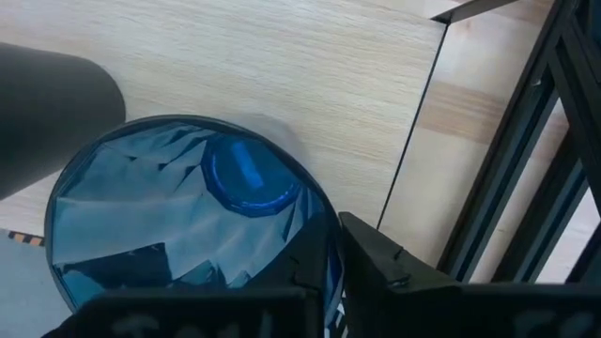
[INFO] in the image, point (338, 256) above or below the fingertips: below
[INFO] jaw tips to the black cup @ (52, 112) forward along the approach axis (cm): 3.4
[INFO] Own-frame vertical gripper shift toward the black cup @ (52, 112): up
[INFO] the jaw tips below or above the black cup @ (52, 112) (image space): below
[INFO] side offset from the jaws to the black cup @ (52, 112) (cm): left 11.8
